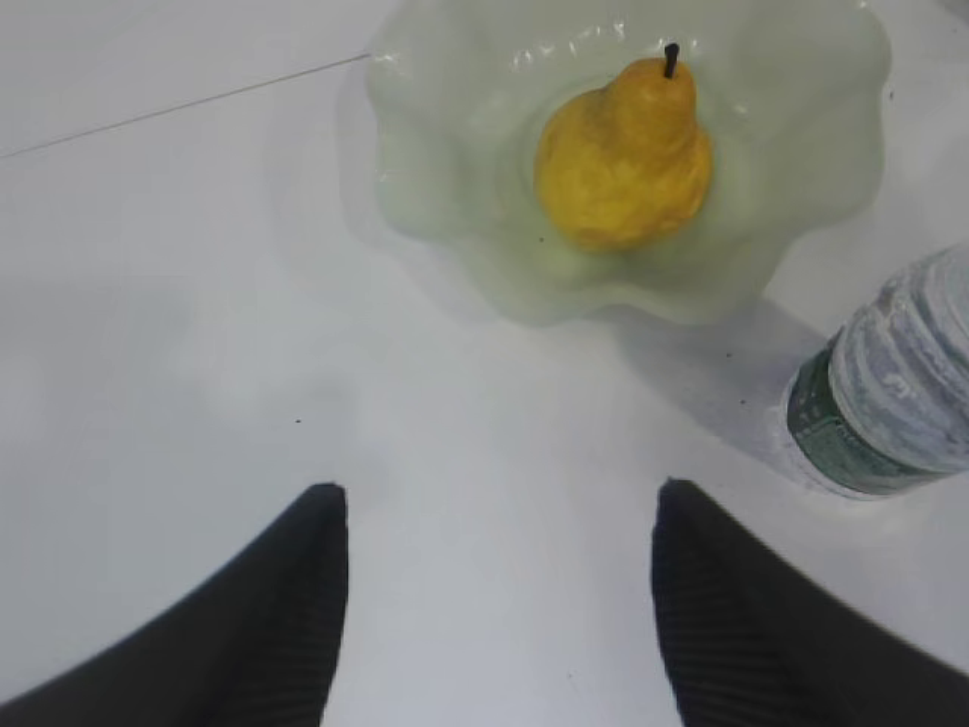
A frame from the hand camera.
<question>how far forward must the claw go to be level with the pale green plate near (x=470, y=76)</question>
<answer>The pale green plate near (x=470, y=76): 28.6 centimetres.</answer>
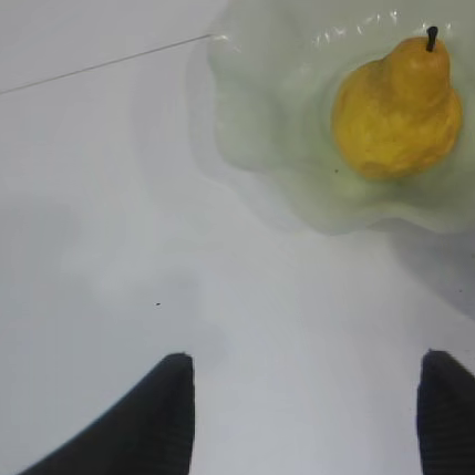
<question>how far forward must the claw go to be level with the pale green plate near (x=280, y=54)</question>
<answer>The pale green plate near (x=280, y=54): 28.4 centimetres.</answer>
